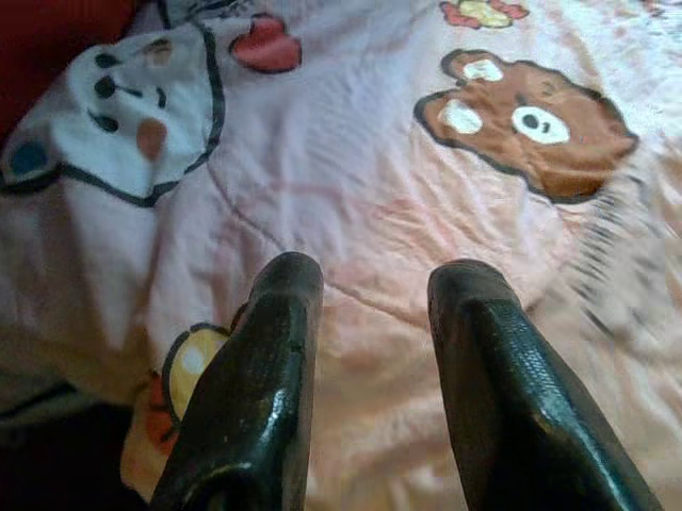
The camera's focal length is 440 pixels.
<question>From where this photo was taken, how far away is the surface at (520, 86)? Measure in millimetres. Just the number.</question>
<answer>429</answer>
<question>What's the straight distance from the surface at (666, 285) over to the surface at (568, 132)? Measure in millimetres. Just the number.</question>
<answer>181</answer>
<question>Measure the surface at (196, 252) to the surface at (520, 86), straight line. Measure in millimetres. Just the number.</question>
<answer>356</answer>
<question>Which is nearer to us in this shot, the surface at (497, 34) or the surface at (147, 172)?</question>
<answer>surface at (147, 172)</answer>
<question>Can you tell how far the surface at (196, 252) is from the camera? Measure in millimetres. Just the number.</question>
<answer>271</answer>
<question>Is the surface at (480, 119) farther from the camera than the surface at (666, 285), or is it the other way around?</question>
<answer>surface at (480, 119)</answer>
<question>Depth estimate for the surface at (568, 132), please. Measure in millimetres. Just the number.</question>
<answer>394</answer>
